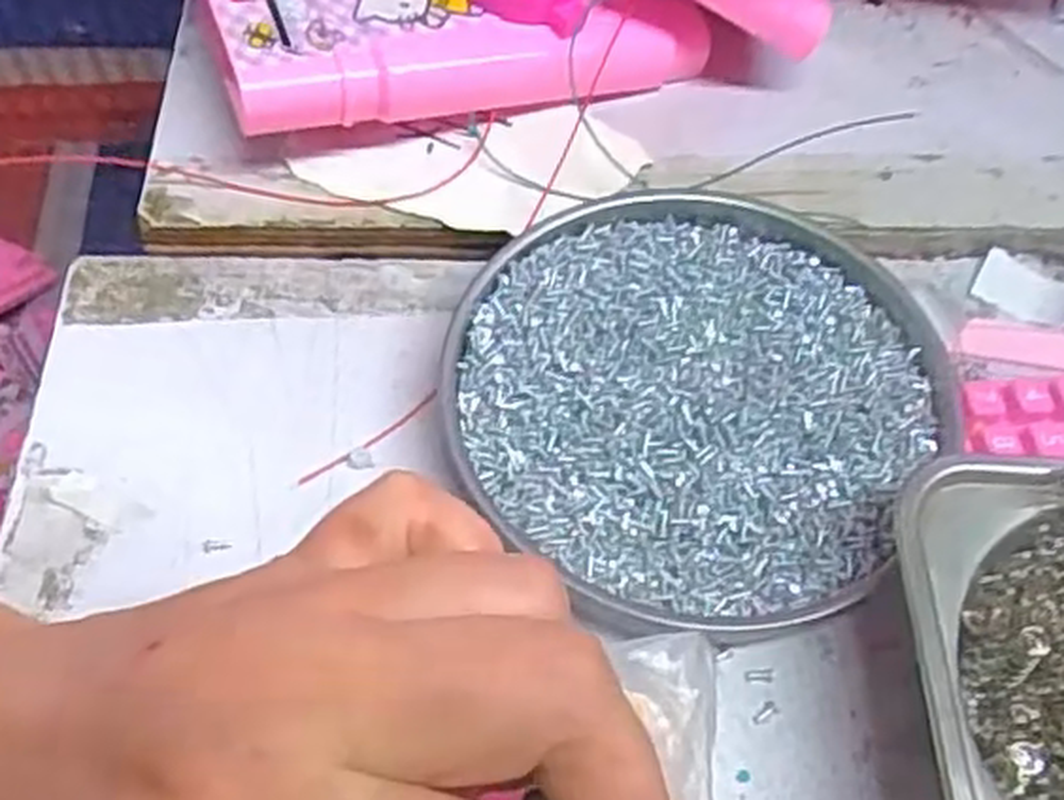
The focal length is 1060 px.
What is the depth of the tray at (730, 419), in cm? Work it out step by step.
Endpoints: (443, 416), (960, 416)
Physical span ≈ 14.4 cm
Span in pixels = 960 − 443 = 517 px
Distance = focal length × physical span ÷ span in pixels = 1060 × 14.4 ÷ 517 = 29.5 cm
